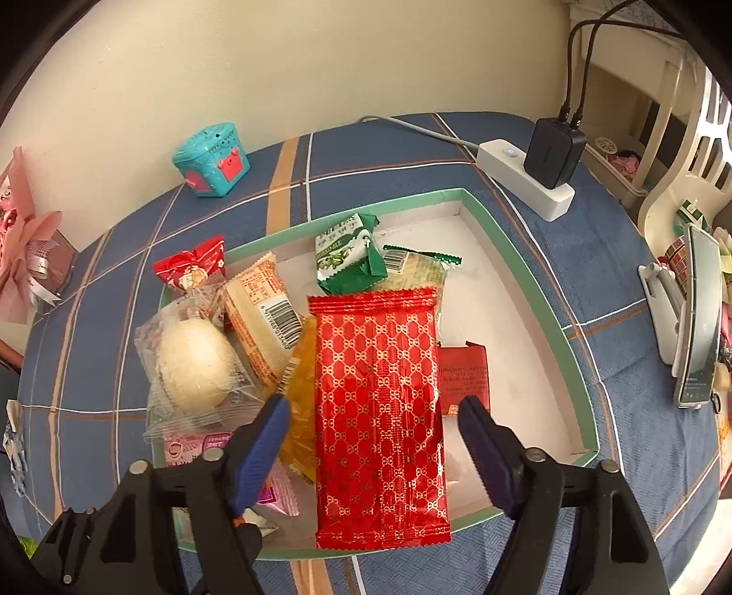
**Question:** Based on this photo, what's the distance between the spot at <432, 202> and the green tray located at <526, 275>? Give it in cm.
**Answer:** About 10.3 centimetres

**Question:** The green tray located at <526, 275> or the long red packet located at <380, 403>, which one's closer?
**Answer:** The long red packet

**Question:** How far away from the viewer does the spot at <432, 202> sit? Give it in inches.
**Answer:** About 8.8 inches

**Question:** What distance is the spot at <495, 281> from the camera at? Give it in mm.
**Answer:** About 204 millimetres

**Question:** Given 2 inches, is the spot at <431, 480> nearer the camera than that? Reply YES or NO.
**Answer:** NO

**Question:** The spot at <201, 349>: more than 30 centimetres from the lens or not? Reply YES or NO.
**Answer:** NO

